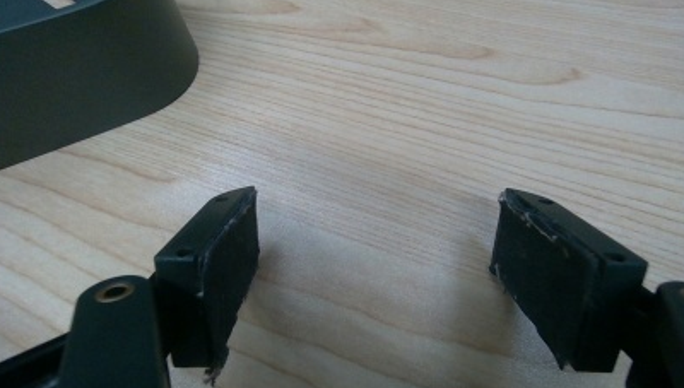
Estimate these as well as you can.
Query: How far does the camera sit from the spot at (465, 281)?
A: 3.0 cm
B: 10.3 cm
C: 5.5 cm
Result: B
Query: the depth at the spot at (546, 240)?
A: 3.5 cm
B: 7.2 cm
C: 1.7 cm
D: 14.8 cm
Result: B
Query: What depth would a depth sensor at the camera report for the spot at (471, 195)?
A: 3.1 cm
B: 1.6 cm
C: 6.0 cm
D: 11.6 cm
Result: D
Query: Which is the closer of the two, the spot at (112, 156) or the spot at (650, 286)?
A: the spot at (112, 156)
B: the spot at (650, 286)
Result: B
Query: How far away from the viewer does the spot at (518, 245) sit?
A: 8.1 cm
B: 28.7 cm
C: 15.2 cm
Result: A
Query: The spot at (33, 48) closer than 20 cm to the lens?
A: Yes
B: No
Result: A
